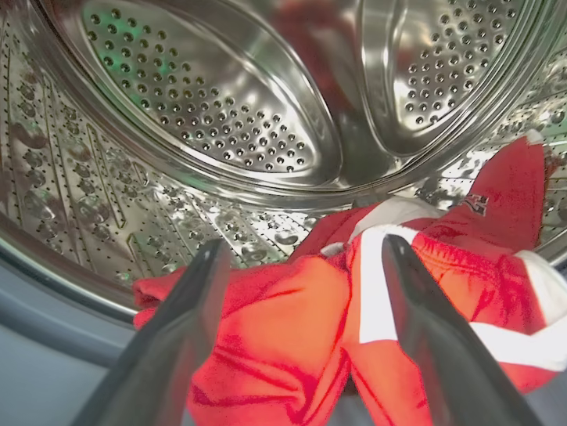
Going by depth from the camera, is the point at (269,334) the nearer one relative to the point at (14,327)?
yep

Guess how far the point at (310,297) is from the lens.
5.3 inches

Where along the depth axis is the point at (337,308), counting from the camera?
5.3 inches

